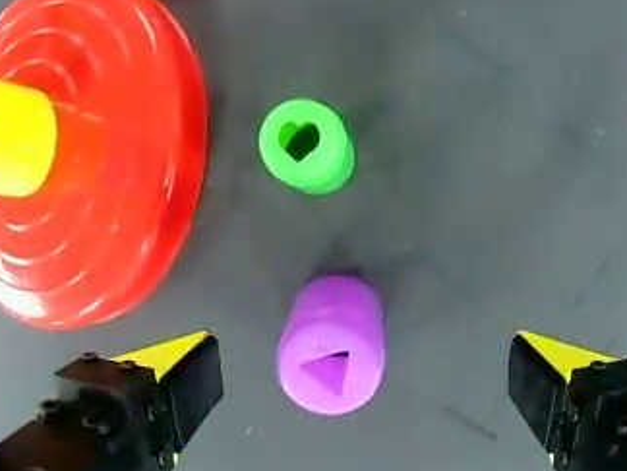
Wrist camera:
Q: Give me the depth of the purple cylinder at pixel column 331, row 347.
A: Somewhere near 111 mm.
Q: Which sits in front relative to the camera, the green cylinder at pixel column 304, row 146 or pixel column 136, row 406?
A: Pixel column 136, row 406, by the look of it.
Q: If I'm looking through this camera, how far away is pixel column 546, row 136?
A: The depth is 147 mm.
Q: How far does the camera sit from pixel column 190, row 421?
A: Depth: 98 mm.
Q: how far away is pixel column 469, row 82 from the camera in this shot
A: That's 149 mm.
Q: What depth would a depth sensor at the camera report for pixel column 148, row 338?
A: About 177 mm.
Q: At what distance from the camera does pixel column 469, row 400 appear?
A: That's 163 mm.
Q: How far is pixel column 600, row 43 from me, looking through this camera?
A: I'd estimate 138 mm.
